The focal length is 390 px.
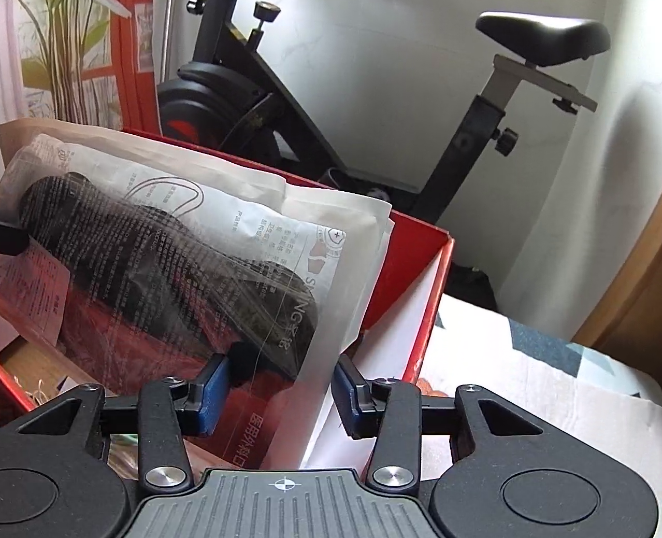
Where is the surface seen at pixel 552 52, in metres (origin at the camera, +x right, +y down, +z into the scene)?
(0.356, -0.330, 0.458)

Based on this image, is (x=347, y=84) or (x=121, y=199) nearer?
(x=121, y=199)

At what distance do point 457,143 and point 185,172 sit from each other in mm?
633

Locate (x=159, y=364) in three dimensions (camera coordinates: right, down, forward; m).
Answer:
(-0.072, 0.041, 0.149)

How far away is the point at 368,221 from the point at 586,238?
0.633 m

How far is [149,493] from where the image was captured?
0.179 feet

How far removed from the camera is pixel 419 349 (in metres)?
0.176

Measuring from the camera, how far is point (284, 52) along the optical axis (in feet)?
3.139

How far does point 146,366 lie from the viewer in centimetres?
15.0

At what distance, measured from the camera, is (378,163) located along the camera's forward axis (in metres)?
1.049

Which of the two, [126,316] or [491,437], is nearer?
[491,437]

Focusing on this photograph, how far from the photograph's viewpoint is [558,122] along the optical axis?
2.619 feet

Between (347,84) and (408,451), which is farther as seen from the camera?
(347,84)

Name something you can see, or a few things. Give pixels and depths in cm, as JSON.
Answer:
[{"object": "plant", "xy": [60, 14], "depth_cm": 39.8}, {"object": "packet", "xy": [174, 268], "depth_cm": 14.6}, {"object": "box", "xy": [433, 294], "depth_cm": 20.8}]

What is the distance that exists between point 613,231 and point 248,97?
28.81 inches

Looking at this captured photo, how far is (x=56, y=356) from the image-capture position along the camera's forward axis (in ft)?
0.526

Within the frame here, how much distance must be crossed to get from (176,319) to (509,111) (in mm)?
958

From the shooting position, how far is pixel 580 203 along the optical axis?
0.657 meters
